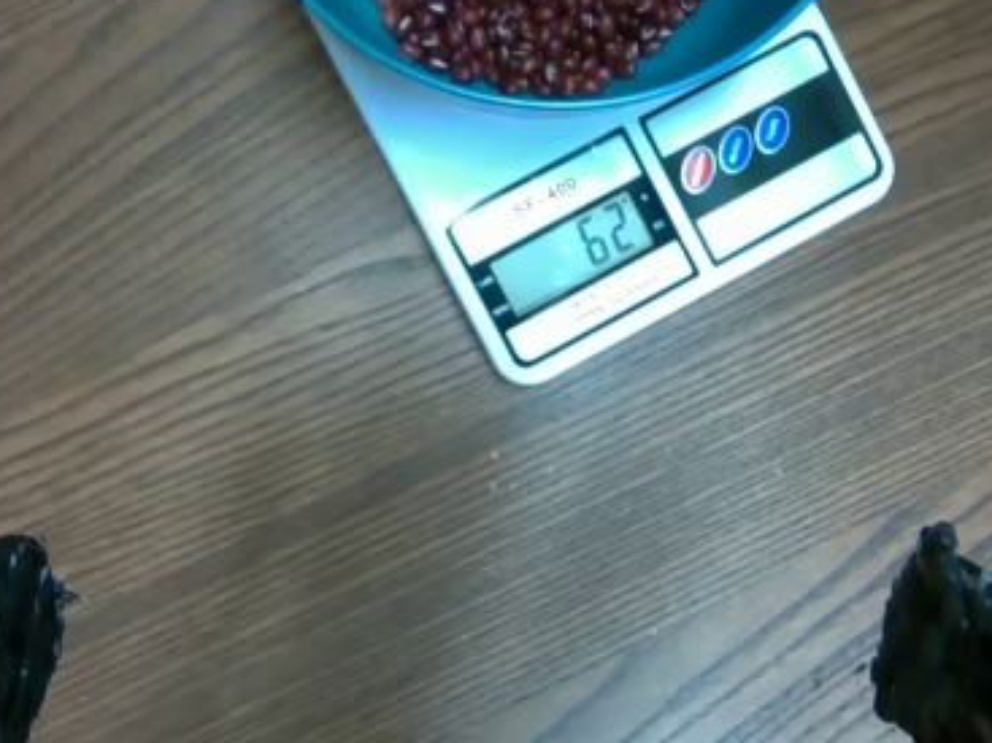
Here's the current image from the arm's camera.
- If the hand keeps moving straight where it points, how far until the fingertips are level with the scale seen at <787, 128>?
- 22 centimetres.
- How far must the jaws travel forward to reach the level of the display seen at <571, 239>?
- 20 centimetres.
- I need to line up with the display seen at <571, 239>. How far sideways?
- 3 centimetres right.
- Give the horizontal offset in the image from the fingertips to the scale seen at <787, 128>.
- 10 centimetres right.
